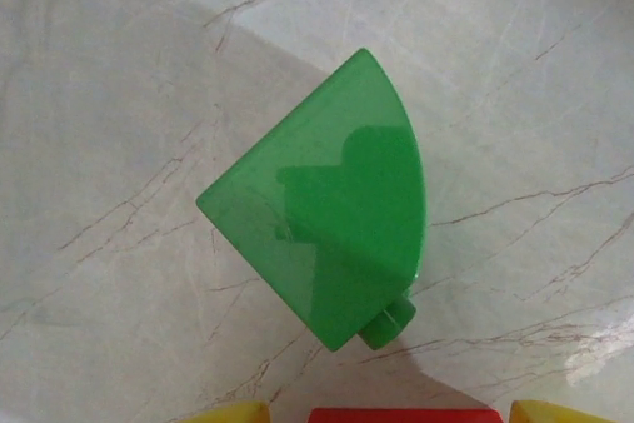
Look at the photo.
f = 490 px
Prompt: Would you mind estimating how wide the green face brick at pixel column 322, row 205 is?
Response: 2.6 centimeters

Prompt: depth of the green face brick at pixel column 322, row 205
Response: 6.6 centimeters

